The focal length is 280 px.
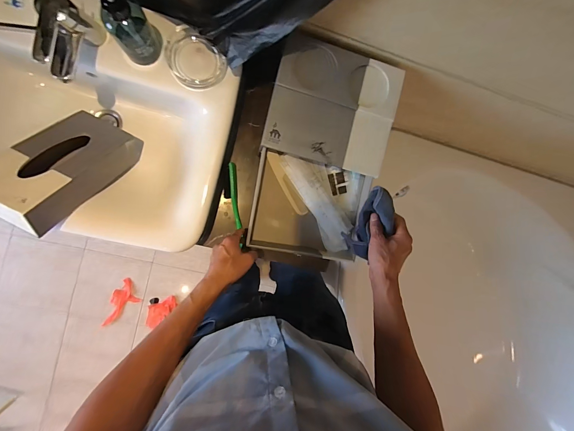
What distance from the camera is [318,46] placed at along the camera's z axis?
0.557 meters

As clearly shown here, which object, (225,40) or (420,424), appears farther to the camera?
(225,40)

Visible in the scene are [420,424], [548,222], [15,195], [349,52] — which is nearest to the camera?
[420,424]

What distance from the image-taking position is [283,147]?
556mm

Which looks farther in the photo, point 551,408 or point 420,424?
point 551,408

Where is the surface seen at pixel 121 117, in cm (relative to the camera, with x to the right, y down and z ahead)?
(-37.7, -22.3, 64.6)

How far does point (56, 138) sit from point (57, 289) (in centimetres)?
106.3

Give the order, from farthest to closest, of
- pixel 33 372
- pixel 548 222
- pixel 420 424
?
pixel 33 372 → pixel 548 222 → pixel 420 424

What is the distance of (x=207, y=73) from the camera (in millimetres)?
558

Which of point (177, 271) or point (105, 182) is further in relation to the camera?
point (177, 271)

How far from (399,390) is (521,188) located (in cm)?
119.1

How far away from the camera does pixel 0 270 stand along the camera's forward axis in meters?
1.221

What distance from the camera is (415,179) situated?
5.135 ft

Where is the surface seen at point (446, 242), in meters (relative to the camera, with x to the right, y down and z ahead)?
(0.862, 0.148, 1.537)

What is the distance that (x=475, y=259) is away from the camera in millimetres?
1430

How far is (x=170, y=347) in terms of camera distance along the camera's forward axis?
404mm

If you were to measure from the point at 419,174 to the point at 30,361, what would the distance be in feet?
6.781

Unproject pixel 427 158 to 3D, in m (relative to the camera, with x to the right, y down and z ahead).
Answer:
(0.735, -0.299, 1.486)

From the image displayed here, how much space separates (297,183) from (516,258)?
4.125 feet

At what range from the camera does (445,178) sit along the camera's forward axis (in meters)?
1.457

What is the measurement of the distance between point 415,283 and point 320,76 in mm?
1489

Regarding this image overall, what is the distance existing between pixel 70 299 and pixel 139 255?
36.4 centimetres

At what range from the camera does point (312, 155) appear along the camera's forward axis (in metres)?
0.565
